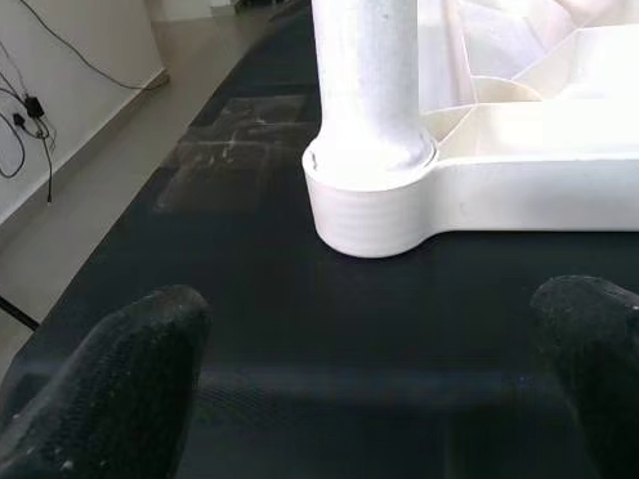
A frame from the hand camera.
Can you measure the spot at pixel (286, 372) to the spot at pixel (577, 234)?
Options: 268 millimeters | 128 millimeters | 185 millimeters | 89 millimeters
128 millimeters
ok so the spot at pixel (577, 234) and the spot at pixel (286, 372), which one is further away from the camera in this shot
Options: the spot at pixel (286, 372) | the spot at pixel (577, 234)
the spot at pixel (577, 234)
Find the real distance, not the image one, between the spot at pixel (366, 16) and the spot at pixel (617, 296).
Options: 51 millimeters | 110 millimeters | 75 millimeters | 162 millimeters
110 millimeters
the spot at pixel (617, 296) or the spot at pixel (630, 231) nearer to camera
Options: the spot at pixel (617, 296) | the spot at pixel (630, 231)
the spot at pixel (617, 296)
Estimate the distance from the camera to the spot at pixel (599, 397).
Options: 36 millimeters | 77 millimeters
77 millimeters
